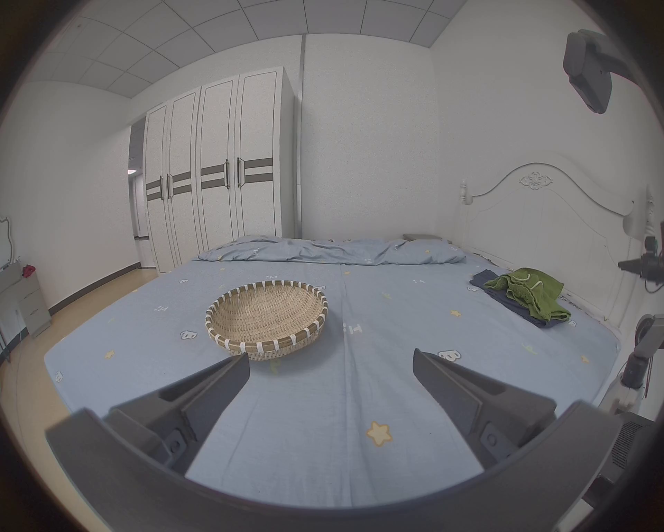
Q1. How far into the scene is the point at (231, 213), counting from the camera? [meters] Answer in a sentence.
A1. The distance between the lens and the point at (231, 213) is 1.352 meters.

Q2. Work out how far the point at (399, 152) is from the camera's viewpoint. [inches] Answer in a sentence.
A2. The distance between the lens and the point at (399, 152) is 65.0 inches.

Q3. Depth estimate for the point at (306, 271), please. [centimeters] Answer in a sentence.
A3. The estimated depth of the point at (306, 271) from the camera is 78.8 centimeters.

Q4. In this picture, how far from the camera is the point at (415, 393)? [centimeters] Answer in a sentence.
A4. The point at (415, 393) has a depth from the camera of 24.6 centimeters.

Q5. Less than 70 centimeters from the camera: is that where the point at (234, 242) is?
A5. No

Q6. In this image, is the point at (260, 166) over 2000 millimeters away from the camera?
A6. No

